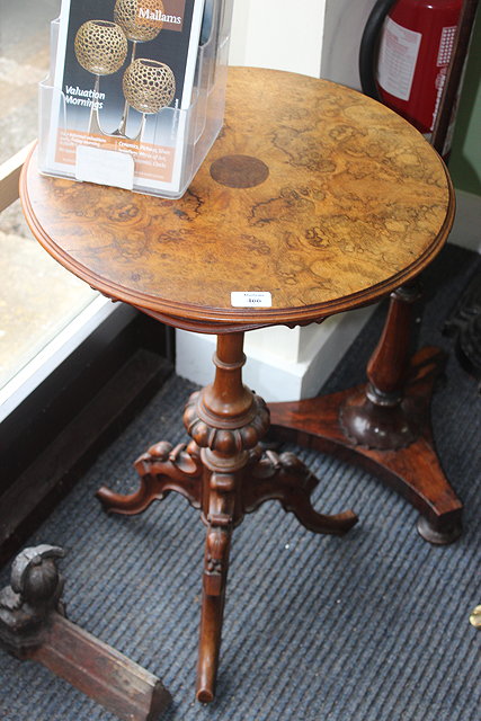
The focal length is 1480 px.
Q1. Work out which of the point at (60, 174) and the point at (233, 603) is closer to the camera. Return JSON.
A1. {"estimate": "point at (60, 174)"}

Q2. Looking at this photo, what's the depth of the point at (58, 461) (metres)? Return JSON.
A2. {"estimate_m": 2.34}

Q3. Tell me the distance from the viewpoint to the carved tripod base located at (225, 484). Answer in metres. Return JSON.
A3. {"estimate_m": 2.06}

